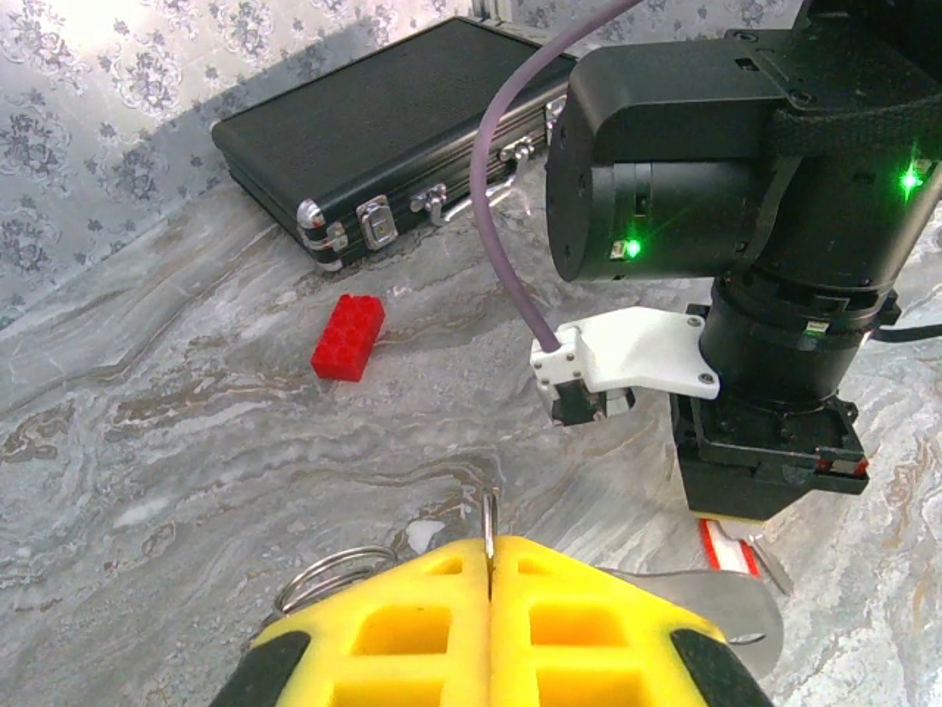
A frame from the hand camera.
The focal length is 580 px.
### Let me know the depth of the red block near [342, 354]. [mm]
Roughly 391 mm.

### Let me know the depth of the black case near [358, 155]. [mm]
Roughly 457 mm.

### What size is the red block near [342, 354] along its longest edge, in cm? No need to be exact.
It's 6 cm long.

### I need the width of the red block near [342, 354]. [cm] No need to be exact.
It's about 3 cm across.

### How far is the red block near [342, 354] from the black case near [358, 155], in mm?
Around 171 mm.

